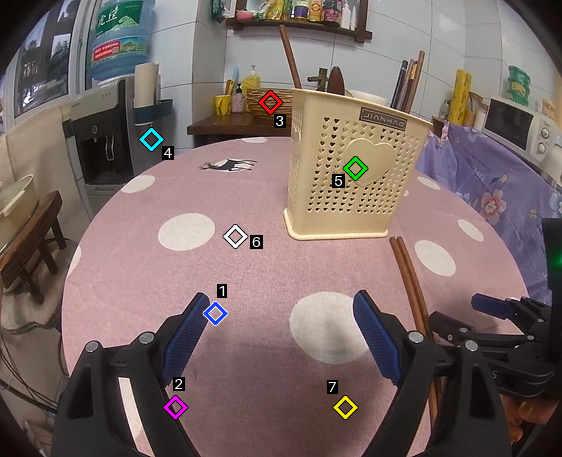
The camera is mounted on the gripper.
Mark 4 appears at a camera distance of 719 mm.
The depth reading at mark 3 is 702 mm.
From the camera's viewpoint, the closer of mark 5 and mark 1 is mark 1.
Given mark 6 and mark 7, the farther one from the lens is mark 6.
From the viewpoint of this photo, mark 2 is 96 mm away.
